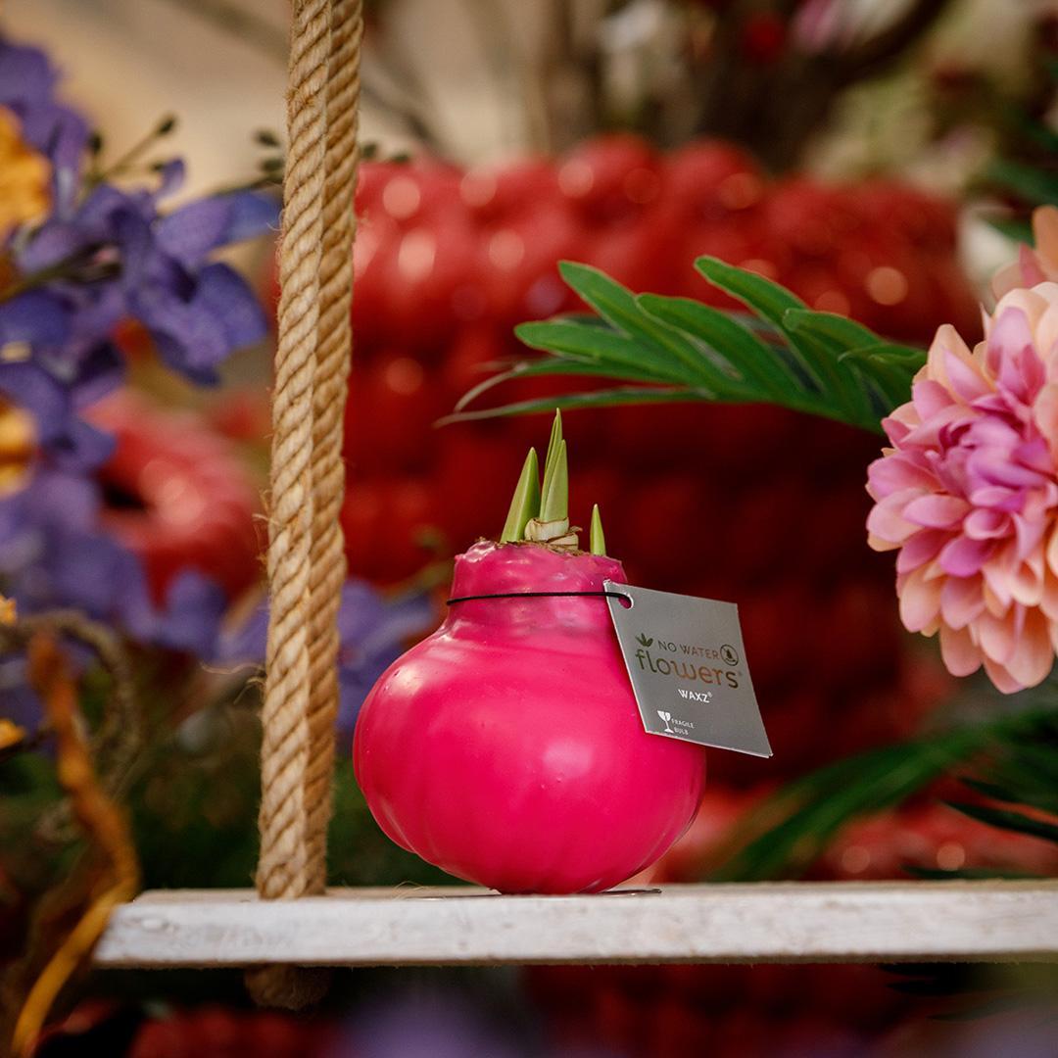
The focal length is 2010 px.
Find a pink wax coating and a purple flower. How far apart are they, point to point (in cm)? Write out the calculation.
Pink wax coating: pixel (525, 738), depth ≈ 49.3 cm
Purple flower: pixel (157, 273), depth ≈ 61.3 cm
Difference across the image ≈ 17.1 cm
Depth difference = 61.3 − 49.3 = 12.0 cm
Straight-line distance = √(difference across the image² + depth difference²) = √(17.1² + 12.0²) = 20.9 cm
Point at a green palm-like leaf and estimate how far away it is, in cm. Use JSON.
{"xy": [710, 351], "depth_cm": 57.5}
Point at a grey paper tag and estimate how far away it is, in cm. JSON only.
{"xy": [688, 668], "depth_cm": 51.9}
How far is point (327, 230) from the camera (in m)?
0.54
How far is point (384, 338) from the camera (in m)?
0.88
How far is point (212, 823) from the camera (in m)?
0.72
